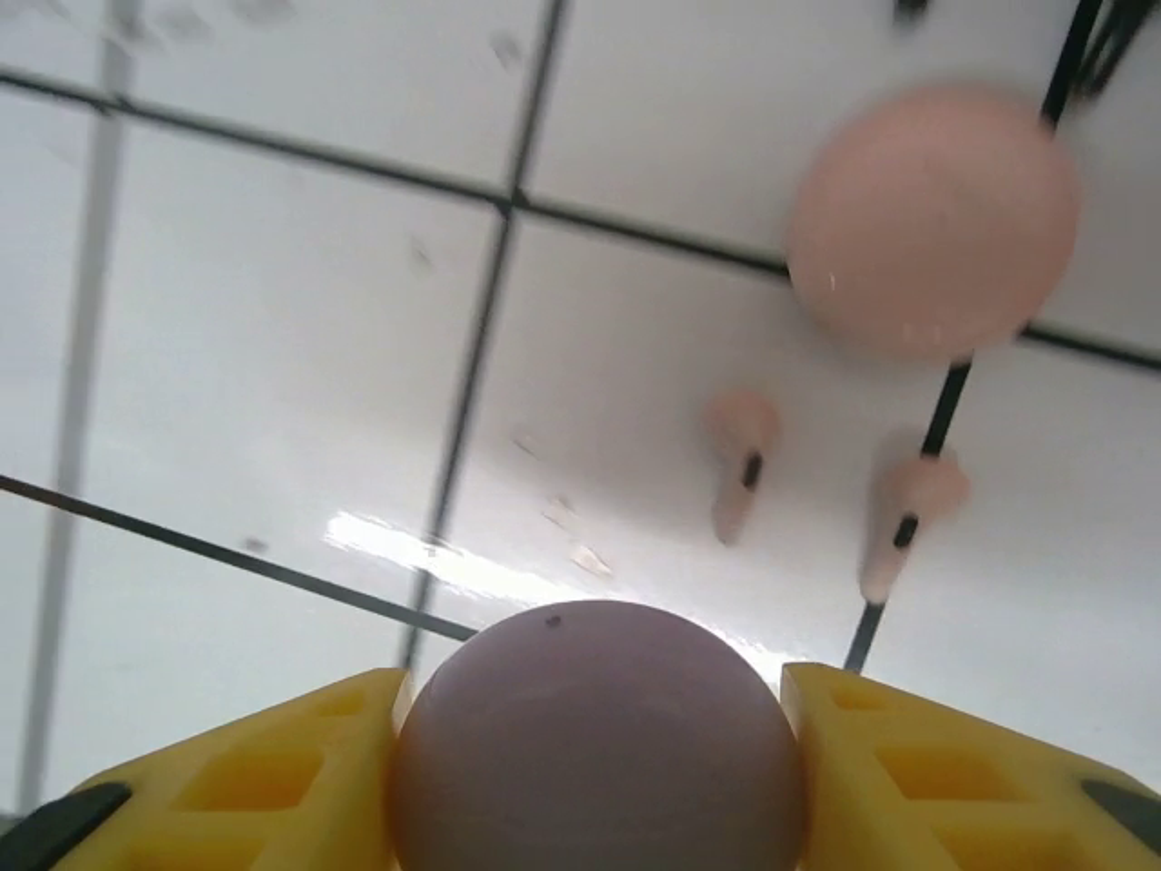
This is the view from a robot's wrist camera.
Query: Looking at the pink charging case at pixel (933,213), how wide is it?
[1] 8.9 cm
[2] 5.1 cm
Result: 2
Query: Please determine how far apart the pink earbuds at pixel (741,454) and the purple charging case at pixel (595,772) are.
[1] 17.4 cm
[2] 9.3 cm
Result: 2
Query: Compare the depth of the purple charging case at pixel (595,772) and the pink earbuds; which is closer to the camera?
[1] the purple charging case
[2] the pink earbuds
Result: 1
